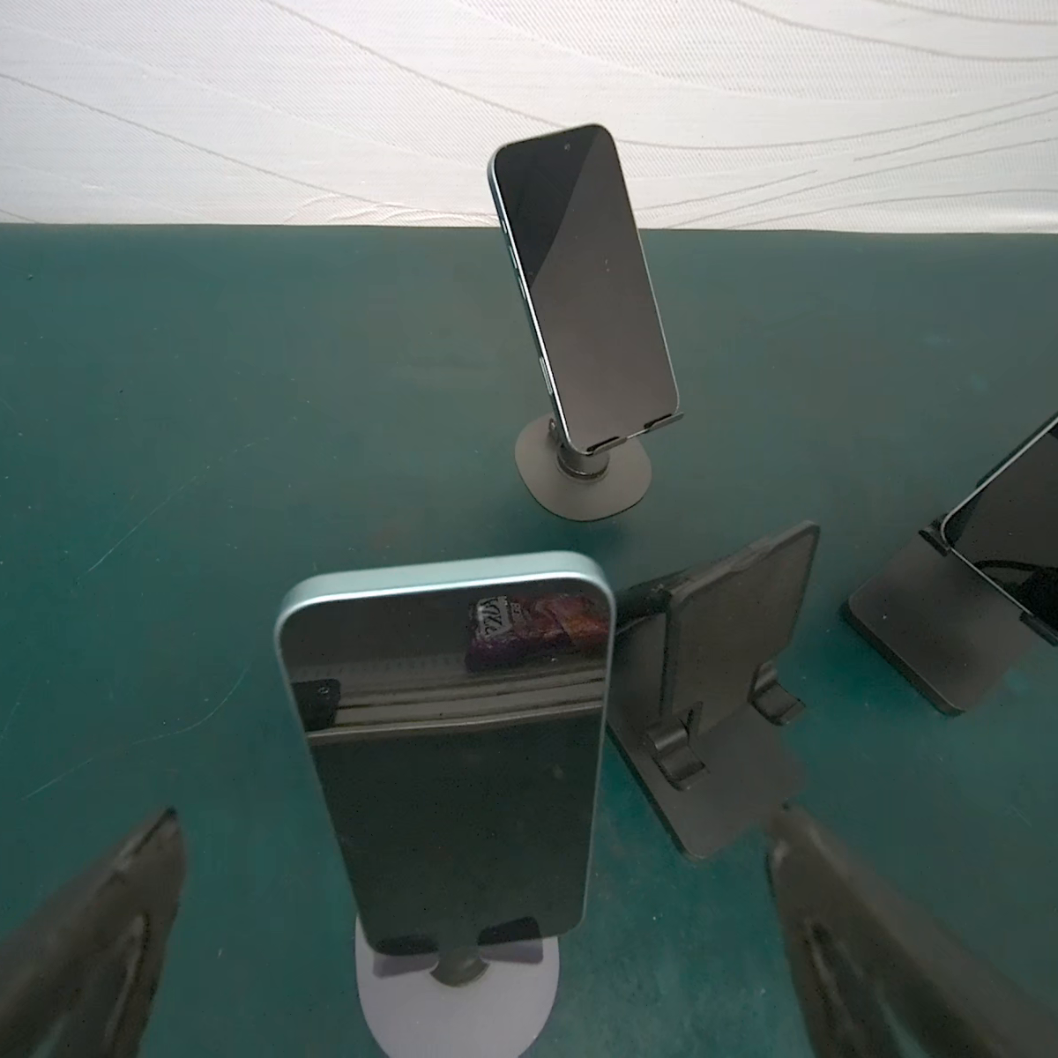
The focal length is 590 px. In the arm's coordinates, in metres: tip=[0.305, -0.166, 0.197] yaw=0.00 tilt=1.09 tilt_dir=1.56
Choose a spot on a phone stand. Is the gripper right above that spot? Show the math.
Phone stand: pixel (496, 1007)
Where the gripper would land: (456, 900)
Gap right in the image ≈ 0.018 m
Gap up in the image ≈ -0.027 m
Image right, in the arm's axes = (cos(yaw), sin(yaw)) = (cos(0.00), sin(0.00)) = (1.000, 0.000)
Image up, in the arm's axes = (-sin(yaw), cos(yaw)) = (0.000, 1.000)
Move = gap right × image right + gap up × image up = 0.018 × (1.000, 0.000) + (-0.027) × (0.000, 1.000) = (0.018, -0.027) m
Goal = tip + move = (0.305, -0.166) + (0.018, -0.027) = (0.323, -0.193) m
Distance to move = √(0.018² + (-0.027)²) = 0.032 m
Lined up (within 0.02 m)? 0.032 ≥ 0.02, so no
